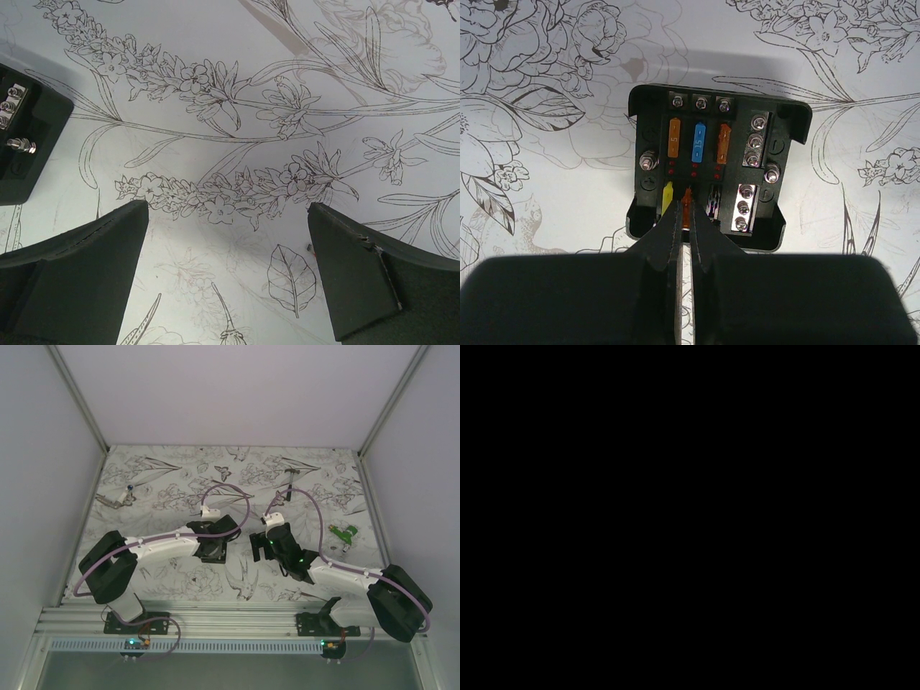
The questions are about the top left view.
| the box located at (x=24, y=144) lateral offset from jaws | Left by 13.0 cm |
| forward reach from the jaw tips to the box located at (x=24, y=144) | 5.1 cm |
